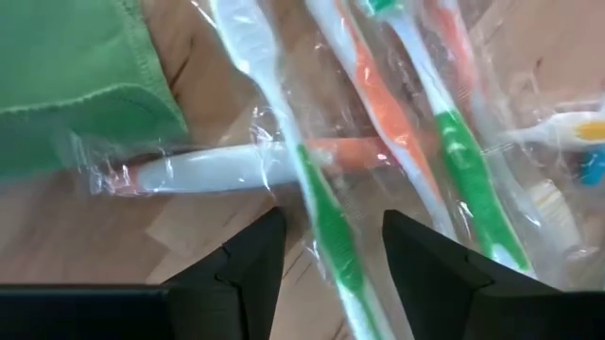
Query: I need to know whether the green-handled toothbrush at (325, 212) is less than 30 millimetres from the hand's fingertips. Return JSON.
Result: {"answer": true}
